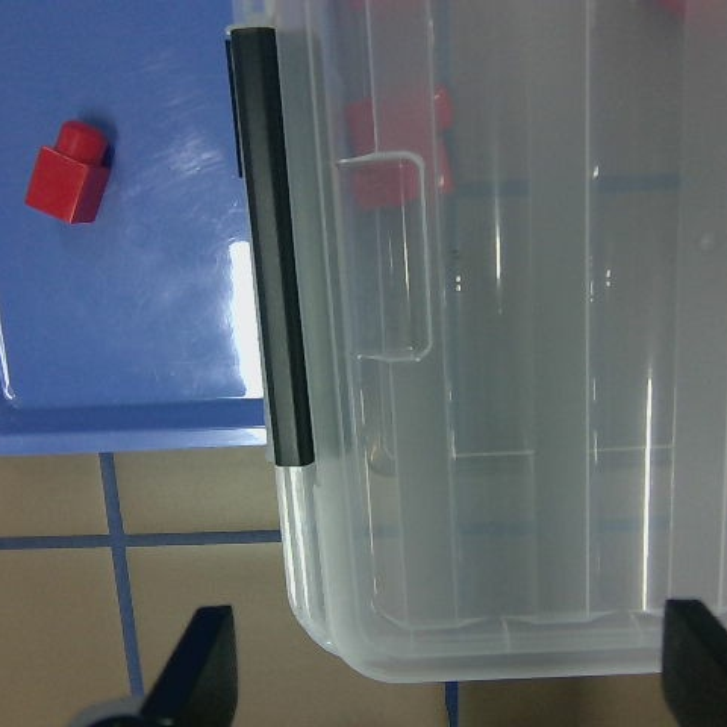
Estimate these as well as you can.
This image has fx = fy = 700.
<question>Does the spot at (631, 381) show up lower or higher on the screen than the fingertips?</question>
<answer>The spot at (631, 381) is higher in the photo.</answer>
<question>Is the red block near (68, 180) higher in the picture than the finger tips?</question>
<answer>Yes.</answer>
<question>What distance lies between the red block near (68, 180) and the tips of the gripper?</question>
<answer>Right now, the red block near (68, 180) is 37.1 centimetres from the gripper tips.</answer>
